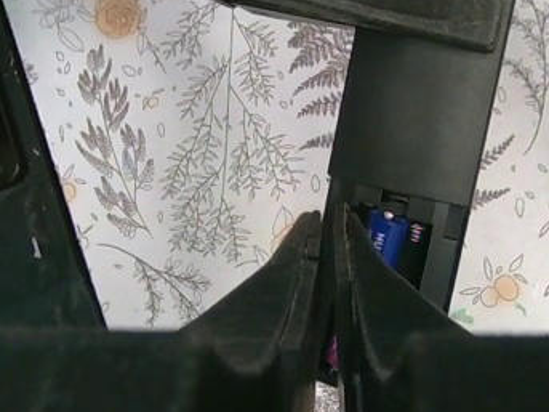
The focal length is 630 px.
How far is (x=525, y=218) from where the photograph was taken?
0.311 meters

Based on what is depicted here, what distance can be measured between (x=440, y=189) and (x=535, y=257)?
0.182 meters

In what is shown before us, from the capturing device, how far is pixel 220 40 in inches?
13.69

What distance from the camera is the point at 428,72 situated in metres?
0.150

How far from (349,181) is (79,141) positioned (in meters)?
0.233

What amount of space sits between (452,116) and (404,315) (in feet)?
0.252

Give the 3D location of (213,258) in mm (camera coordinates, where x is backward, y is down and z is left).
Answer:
(-336, 27, 31)

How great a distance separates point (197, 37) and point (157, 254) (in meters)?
0.120

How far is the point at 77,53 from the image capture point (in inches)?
14.21

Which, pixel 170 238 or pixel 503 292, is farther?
pixel 170 238

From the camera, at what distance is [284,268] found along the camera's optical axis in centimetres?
11.0

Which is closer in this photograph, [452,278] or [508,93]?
[452,278]

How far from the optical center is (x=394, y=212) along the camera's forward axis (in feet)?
0.521

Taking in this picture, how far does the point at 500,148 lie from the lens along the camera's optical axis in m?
0.317

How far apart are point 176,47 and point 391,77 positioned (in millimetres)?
222

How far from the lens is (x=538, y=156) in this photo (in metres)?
0.313

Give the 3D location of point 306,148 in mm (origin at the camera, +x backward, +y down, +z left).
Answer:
(-333, -31, -17)

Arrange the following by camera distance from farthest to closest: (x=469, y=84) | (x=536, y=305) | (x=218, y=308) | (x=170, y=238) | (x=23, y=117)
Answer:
1. (x=23, y=117)
2. (x=170, y=238)
3. (x=536, y=305)
4. (x=469, y=84)
5. (x=218, y=308)

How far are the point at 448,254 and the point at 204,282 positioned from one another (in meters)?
0.198

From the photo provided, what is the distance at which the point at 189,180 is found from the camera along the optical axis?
1.122 feet

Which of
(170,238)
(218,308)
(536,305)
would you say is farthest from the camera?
(170,238)

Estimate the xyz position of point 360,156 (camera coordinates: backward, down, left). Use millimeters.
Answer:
(-158, -13, -22)

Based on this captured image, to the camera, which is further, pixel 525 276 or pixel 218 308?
pixel 525 276
